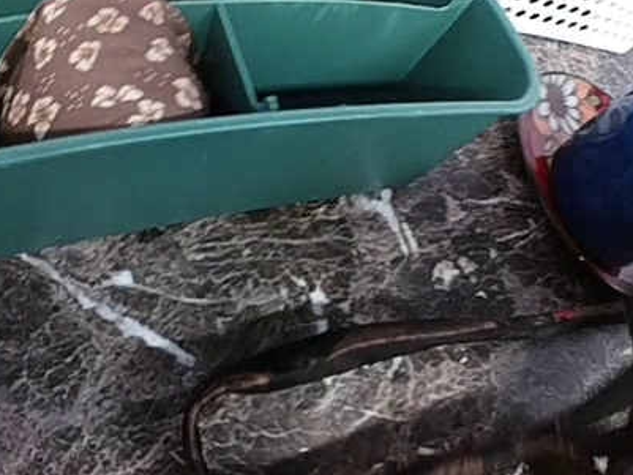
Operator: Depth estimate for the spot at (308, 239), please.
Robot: Roughly 23 centimetres.
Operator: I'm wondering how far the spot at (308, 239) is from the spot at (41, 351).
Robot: About 12 centimetres apart.
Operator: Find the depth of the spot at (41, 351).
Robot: Around 17 centimetres.
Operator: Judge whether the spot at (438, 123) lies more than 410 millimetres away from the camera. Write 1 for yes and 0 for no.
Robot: 0
